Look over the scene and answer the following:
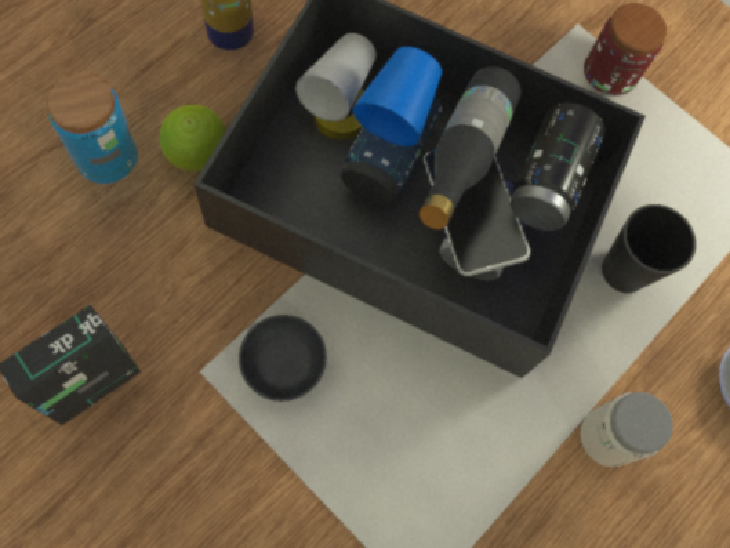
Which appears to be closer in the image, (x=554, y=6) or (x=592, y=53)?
(x=592, y=53)

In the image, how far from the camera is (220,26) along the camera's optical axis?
3.429 feet

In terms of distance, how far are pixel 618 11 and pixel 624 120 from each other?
14.2cm

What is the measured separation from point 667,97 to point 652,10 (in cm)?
13.3

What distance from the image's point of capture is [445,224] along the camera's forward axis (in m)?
0.857

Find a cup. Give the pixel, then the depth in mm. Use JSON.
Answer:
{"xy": [341, 72], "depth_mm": 990}

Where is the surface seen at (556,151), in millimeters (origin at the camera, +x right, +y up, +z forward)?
(200, 128, 908)

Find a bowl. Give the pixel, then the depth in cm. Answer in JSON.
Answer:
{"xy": [282, 358], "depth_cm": 96.9}

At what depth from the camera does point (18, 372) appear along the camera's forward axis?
791 mm

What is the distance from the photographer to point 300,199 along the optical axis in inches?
40.55

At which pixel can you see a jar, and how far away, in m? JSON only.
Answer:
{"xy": [558, 166], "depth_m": 0.899}

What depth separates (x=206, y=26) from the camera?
1073mm

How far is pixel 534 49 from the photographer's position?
3.687 feet

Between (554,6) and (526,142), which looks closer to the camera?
(526,142)

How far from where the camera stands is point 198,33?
1.098 meters

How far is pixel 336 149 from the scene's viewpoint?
105.3 cm

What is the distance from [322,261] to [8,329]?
1.157ft

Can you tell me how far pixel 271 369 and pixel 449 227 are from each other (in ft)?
0.814

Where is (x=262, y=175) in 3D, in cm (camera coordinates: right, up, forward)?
(-12.1, 11.6, 103.6)
